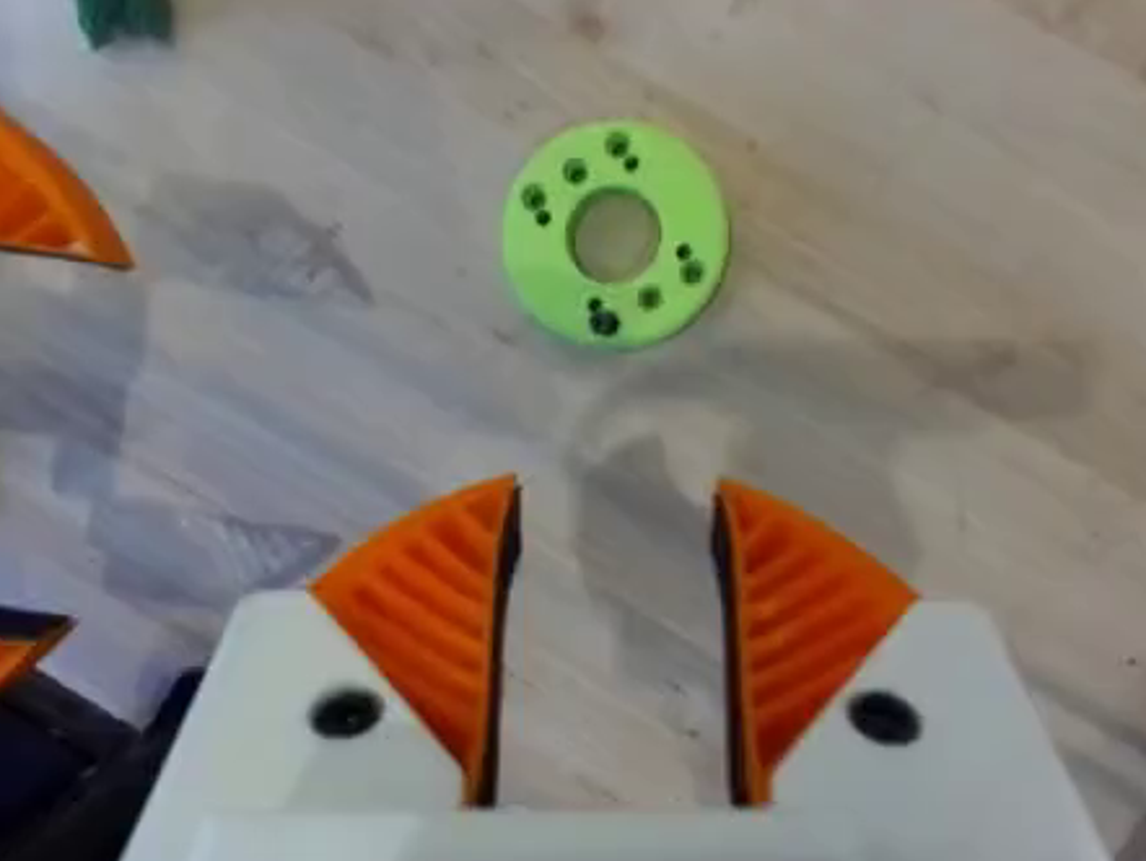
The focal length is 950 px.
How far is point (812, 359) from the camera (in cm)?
38.9
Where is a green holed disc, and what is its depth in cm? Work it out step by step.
Position in the image: (608, 156)
Edge pixels: (617, 120), (617, 348)
Size in the image = 348 − 120 = 228 px
Real size ≈ 8.8 cm
Depth = focal length × real size / size in the image = 950 × 8.8 / 228 = 36.7 cm
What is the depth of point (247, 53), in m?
0.40
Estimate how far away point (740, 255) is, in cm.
38.7
